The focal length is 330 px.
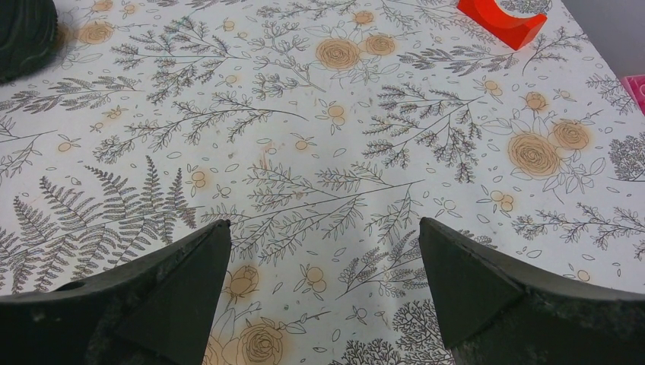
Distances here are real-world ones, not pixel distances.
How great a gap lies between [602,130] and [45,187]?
0.428 m

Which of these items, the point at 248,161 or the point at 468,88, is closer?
the point at 248,161

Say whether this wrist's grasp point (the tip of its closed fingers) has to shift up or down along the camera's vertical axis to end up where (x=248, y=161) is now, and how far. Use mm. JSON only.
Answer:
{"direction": "up", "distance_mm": 36}

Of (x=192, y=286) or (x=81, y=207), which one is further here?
(x=81, y=207)

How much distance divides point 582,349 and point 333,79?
0.258m

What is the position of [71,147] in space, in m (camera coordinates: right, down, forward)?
(-0.191, -0.029, 0.244)

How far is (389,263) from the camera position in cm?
21.3

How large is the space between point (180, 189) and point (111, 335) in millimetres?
176

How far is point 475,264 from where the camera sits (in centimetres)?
9.3

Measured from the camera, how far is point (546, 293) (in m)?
0.065

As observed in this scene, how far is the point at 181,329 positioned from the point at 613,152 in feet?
1.055

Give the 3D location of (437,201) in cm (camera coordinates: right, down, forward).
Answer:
(8.0, 1.1, 23.3)

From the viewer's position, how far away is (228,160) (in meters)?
0.243

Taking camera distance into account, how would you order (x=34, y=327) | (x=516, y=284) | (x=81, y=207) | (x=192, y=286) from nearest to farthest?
(x=34, y=327) < (x=516, y=284) < (x=192, y=286) < (x=81, y=207)

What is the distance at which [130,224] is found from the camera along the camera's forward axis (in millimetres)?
219

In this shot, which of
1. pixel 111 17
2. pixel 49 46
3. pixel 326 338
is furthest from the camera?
pixel 111 17

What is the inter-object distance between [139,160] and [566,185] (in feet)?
1.039

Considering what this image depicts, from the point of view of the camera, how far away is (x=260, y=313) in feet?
0.647

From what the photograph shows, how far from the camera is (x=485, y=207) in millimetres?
233

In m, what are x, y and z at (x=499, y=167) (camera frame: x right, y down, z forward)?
(0.131, -0.014, 0.247)

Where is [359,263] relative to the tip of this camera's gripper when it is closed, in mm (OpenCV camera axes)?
(23, 32, 63)

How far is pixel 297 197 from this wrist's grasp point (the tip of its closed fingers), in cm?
8.5

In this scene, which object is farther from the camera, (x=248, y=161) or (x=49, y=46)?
(x=49, y=46)

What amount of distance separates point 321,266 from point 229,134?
124 millimetres

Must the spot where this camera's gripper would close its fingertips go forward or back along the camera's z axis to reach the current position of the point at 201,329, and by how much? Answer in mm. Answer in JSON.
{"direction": "back", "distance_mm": 33}

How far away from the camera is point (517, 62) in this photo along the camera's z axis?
297mm

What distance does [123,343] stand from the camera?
0.072 metres
